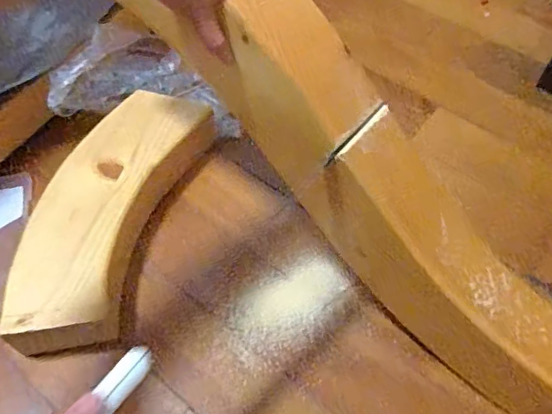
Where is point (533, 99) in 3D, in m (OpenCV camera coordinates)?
(0.403, -0.168, 0.840)

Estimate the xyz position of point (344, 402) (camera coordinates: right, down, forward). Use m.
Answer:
(0.070, 0.202, 0.548)

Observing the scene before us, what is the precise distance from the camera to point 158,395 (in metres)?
0.545

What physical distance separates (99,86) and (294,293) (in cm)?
35.5

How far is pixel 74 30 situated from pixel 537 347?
1.962ft

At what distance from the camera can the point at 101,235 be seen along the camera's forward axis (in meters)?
0.578

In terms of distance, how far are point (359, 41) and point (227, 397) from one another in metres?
0.618

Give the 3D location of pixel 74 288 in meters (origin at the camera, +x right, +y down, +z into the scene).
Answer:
(-0.209, 0.085, 0.540)

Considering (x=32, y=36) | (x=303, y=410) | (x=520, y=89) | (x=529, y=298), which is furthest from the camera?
(x=520, y=89)

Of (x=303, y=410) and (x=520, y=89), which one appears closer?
(x=303, y=410)

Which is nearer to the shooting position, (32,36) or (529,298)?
(529,298)

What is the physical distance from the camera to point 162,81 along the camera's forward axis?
0.722 metres

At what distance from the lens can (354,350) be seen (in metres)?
0.574

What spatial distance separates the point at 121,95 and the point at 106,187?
148 mm

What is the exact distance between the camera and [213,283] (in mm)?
616

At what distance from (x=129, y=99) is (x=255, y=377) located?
377mm

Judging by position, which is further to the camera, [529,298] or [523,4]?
[523,4]

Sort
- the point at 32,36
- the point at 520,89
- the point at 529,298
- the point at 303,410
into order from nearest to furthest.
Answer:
the point at 529,298 → the point at 303,410 → the point at 32,36 → the point at 520,89

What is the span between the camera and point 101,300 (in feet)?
1.765

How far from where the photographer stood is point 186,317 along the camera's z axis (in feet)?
1.936

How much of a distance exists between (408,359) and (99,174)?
0.407 m

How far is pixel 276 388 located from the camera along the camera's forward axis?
0.554 metres

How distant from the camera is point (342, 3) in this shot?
2.949 feet
